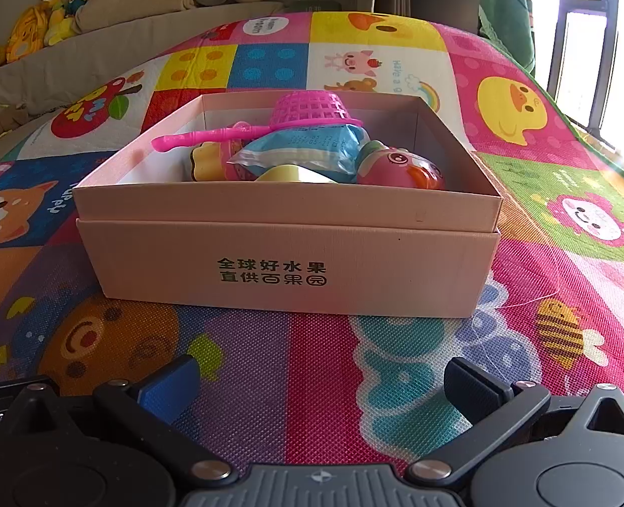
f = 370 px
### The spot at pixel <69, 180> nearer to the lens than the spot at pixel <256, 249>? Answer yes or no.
No.

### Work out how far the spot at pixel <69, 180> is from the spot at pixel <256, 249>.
308 millimetres.

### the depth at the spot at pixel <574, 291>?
192 millimetres.

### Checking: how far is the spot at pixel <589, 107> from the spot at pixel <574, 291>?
2788 millimetres.

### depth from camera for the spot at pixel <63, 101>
1099 millimetres.

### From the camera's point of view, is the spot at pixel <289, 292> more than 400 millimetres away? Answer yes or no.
No.

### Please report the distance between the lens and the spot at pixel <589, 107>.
1992 millimetres.

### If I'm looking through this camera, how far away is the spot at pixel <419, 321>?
176 millimetres.

